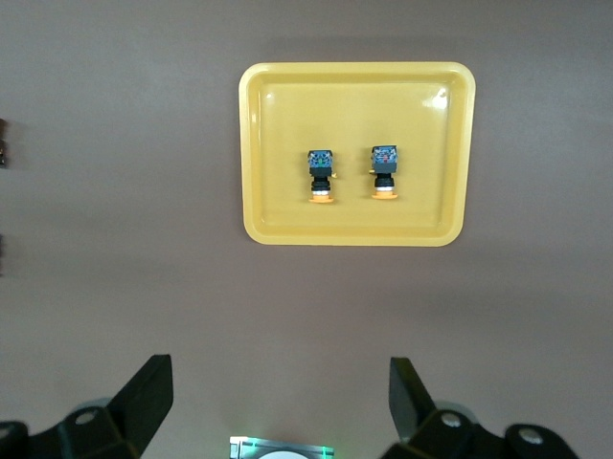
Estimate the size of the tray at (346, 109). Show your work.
Real span: about 33.2 cm
Opposite edges: (241, 153), (468, 153)
Apparent span = 468 - 241 = 227 px
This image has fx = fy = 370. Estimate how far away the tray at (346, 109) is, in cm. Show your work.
Distance = focal length * real span / apparent span = 370 * 33.2 / 227 = 54.1 cm
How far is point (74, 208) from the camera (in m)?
0.607
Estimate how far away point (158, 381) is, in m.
0.136
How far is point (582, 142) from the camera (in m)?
0.547
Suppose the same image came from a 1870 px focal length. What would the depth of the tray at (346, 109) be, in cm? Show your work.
Distance = focal length * real span / apparent span = 1870 * 33.2 / 227 = 273.5 cm
